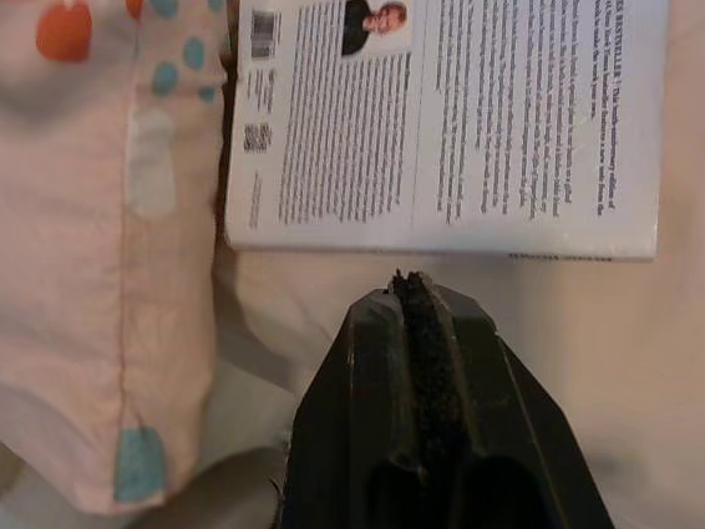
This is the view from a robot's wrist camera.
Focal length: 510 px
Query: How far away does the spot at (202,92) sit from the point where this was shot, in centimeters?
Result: 22.7 centimeters
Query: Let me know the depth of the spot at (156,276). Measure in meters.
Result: 0.205 meters
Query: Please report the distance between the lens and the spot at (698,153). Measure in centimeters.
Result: 17.2 centimeters
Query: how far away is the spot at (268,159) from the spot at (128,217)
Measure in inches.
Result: 2.9 inches
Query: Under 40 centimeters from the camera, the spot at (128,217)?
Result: yes
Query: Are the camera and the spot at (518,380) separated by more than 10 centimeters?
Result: no
